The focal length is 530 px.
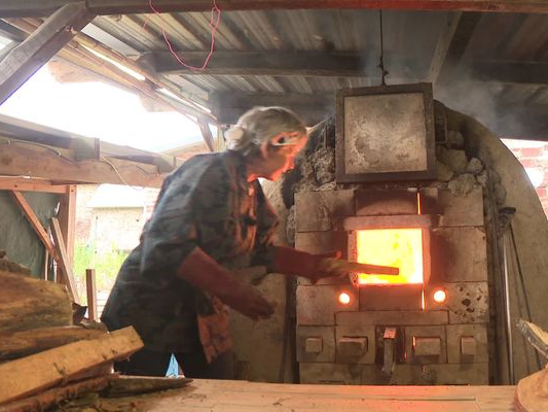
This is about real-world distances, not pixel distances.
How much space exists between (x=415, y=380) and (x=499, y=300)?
778 millimetres

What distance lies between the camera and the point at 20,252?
4967 millimetres

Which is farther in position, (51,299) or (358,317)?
(358,317)

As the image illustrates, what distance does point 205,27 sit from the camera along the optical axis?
356 cm

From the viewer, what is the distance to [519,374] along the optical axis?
3418mm

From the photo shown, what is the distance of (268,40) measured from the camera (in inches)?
151

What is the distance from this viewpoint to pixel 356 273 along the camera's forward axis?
3500mm

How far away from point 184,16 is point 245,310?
199cm

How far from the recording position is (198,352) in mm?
2700

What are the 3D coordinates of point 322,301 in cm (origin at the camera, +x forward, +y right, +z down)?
(357, 33, 65)

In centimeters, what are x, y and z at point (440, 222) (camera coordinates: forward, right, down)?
(350, 111, 11)

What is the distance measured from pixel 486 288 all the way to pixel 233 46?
2.48 meters

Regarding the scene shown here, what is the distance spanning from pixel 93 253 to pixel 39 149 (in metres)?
8.22

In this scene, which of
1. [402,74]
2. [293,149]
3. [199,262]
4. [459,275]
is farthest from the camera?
[402,74]

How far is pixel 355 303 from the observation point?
3504 mm

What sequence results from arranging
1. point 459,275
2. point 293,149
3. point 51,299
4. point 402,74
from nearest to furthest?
1. point 51,299
2. point 293,149
3. point 459,275
4. point 402,74

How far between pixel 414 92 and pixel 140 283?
219 cm

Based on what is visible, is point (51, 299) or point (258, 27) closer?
point (51, 299)

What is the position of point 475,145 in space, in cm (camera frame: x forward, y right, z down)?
(377, 145, -43)

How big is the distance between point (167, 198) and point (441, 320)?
198 cm

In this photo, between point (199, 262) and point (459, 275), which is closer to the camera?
point (199, 262)

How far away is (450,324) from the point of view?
3.39m

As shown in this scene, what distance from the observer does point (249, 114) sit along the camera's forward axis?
289 cm
